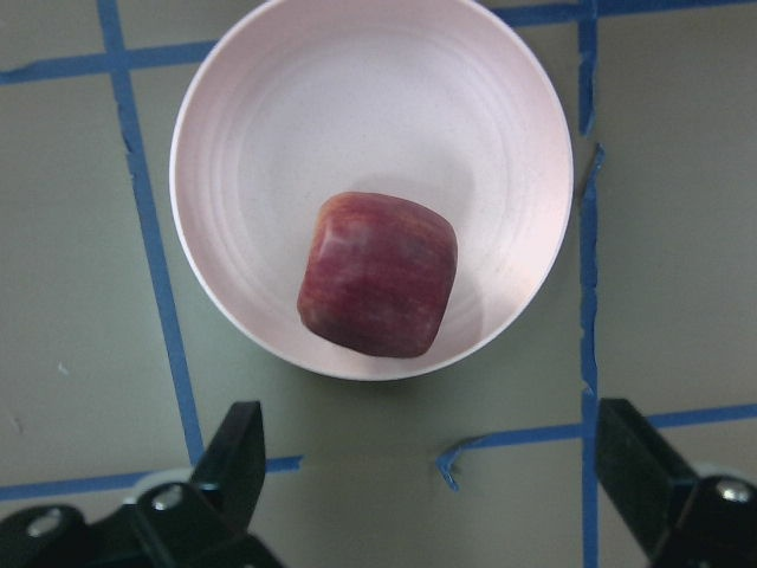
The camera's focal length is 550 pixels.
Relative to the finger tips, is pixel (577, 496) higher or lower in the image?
Pixel (577, 496) is lower in the image.
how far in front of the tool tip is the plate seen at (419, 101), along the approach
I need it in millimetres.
145 millimetres along the approach axis.
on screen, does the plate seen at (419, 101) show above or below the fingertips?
In the photo, the plate seen at (419, 101) is above the fingertips.
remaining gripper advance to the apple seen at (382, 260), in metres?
Around 0.077 metres to go.
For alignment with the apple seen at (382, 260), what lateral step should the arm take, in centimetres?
Probably 1.5 centimetres left.
